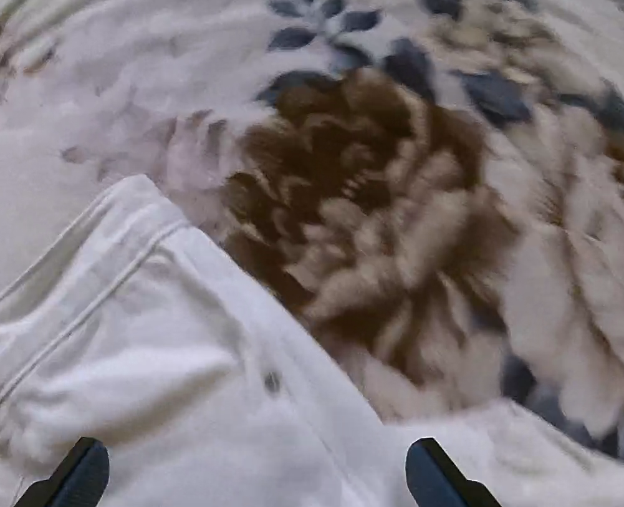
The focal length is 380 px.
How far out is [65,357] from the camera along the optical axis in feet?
0.395

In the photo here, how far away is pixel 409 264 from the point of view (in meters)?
0.172

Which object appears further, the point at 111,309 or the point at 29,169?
the point at 29,169

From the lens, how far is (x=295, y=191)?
0.177 meters

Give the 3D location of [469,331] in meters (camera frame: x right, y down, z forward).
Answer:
(0.075, 0.033, 0.167)

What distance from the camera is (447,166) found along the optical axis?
0.592ft

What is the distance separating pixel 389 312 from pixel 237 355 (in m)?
0.073

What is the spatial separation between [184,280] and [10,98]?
0.684 ft

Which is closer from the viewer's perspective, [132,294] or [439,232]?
[132,294]

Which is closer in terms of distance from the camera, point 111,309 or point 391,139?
point 111,309

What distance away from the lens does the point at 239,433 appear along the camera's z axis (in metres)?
0.123

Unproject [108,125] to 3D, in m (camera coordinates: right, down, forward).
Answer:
(-0.108, -0.076, 0.184)

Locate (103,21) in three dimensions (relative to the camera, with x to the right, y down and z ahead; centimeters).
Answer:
(-12.9, -16.8, 19.9)

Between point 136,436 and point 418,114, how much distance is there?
0.642 ft

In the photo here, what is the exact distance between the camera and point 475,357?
0.165 meters

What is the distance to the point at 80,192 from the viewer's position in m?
0.177

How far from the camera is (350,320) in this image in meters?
0.167

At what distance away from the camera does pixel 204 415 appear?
0.407 ft

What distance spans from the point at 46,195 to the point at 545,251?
0.886 feet

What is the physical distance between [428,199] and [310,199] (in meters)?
0.056

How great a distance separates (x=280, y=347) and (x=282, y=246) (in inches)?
2.09
